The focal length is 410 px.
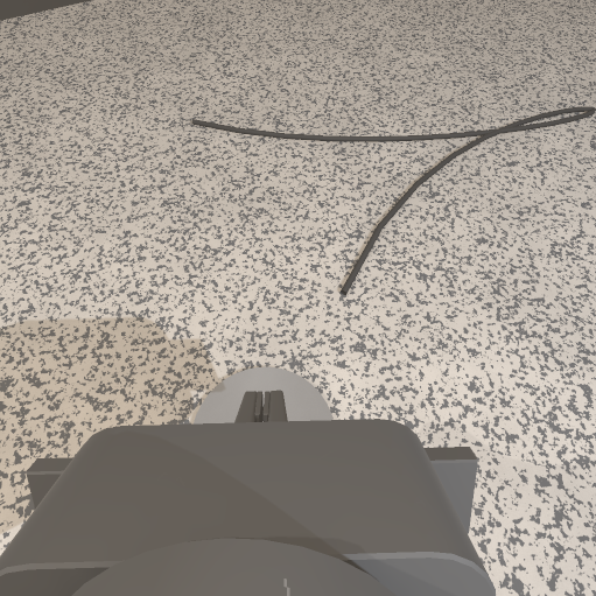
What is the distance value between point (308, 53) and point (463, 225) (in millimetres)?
323

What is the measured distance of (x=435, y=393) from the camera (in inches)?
10.44

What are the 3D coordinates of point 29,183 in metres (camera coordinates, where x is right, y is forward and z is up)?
(-0.242, 0.365, 0.103)

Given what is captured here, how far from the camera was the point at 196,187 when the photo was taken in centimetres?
36.8

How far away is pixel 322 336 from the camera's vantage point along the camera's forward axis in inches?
11.26

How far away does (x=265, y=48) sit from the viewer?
517 mm

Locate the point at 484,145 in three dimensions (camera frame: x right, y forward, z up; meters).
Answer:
(0.189, 0.415, 0.154)

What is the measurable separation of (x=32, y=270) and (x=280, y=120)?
276 millimetres

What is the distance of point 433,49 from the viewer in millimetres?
526

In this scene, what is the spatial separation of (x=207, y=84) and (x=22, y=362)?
35.7cm

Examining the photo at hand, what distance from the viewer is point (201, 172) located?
380 millimetres

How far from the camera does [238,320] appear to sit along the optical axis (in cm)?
29.1

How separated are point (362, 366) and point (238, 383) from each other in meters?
0.08

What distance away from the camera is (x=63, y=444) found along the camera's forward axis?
0.24 m

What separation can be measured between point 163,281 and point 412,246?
0.20 meters

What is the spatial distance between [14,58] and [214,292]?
17.35 inches

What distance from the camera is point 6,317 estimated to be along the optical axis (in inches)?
11.29

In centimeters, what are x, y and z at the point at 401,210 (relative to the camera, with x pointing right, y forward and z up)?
(9.1, 35.8, 7.6)
